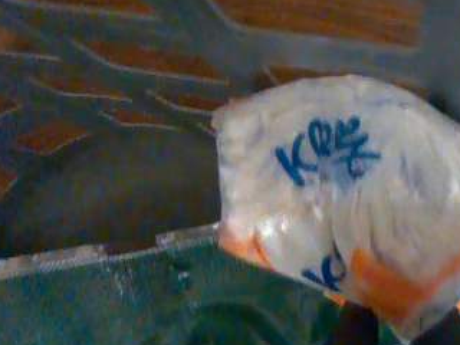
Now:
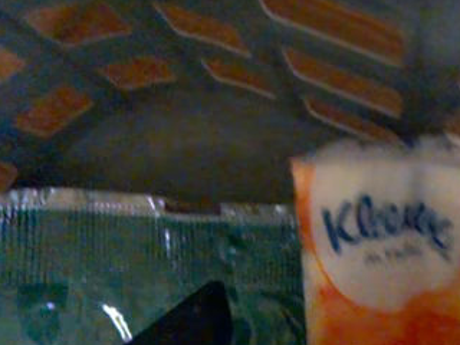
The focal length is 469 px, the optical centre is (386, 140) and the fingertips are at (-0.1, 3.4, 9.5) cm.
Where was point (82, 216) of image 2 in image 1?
[32, 279]
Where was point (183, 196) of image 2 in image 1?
[123, 238]
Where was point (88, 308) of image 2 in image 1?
out of view
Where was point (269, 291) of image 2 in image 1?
[222, 302]
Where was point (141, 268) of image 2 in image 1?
[101, 312]
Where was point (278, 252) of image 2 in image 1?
[220, 266]
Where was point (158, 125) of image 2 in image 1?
[90, 178]
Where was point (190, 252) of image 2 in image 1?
[141, 286]
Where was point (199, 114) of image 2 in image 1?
[122, 159]
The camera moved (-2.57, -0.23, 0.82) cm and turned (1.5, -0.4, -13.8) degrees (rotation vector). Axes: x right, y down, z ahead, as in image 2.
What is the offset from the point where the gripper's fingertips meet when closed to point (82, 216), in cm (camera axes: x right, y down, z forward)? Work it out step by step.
In image 1: (32, 279)
Lens distortion: small
Without the rotation = (32, 279) rotated by (-1.5, 0.4, 13.8) degrees = (11, 203)
Disparity in x = 11 - 82 = -71 px
Pixels from centre = 11 - 386 = -375 px
Depth = (focal length * move right - pixels from centre * move ahead) / disparity = (469 * (-2.57) - (-375) * 0.82) / (-71) = (-1205.33 - (-307.5)) / (-71) = -897.83 / (-71) = 12.6 cm
Right of the camera = (x - centre x) * depth / focal length = (82 - 386) * 12.6 / 469 = -8.2 cm
Down from the camera = (y - centre y) * depth / focal length = (216 - 140) * 12.6 / 469 = 2.0 cm
Offset = (right, down, depth) - fingertips = (-8.2, 2.0, 12.6) - (-0.1, 3.4, 9.5) = (-8.1, -1.4, 3.1) cm
Between the fingers? no
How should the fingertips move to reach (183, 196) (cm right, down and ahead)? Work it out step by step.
In image 1: (123, 238)
Lens distortion: small
Without the rotation = (123, 238) rotated by (-1.5, 0.4, 13.8) degrees = (109, 185)
Disparity in x = 109 - 183 = -74 px
Pixels from centre = 109 - 386 = -277 px
Depth = (focal length * move right - pixels from centre * move ahead) / disparity = (469 * (-2.57) - (-277) * 0.82) / (-74) = (-1205.33 - (-227.14)) / (-74) = -978.19 / (-74) = 13.2 cm
Right of the camera = (x - centre x) * depth / focal length = (183 - 386) * 13.2 / 469 = -5.7 cm
Down from the camera = (y - centre y) * depth / focal length = (196 - 140) * 13.2 / 469 = 1.6 cm
Offset = (right, down, depth) - fingertips = (-5.7, 1.6, 13.2) - (-0.1, 3.4, 9.5) = (-5.6, -1.8, 3.7) cm
Between the fingers? no
